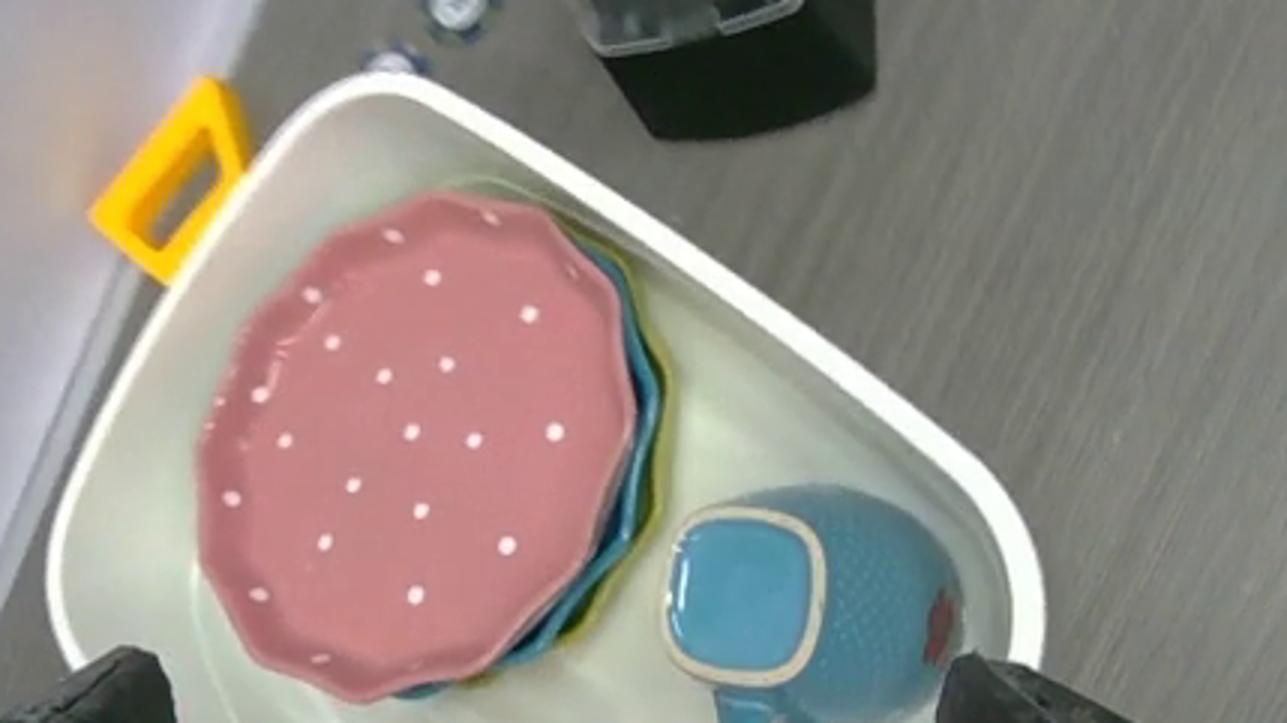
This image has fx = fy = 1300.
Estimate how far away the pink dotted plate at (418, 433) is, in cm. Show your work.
Actual size: about 19.4 cm
Edge pixels: (319, 686), (513, 201)
Size in pixels = sqrt((513 - 319)^2 + (686 - 201)^2) = 522 px
Distance = focal length * actual size / size in pixels = 1300 * 19.4 / 522 = 48.3 cm
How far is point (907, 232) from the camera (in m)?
0.47
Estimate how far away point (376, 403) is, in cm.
50.8
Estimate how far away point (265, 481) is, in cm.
52.4
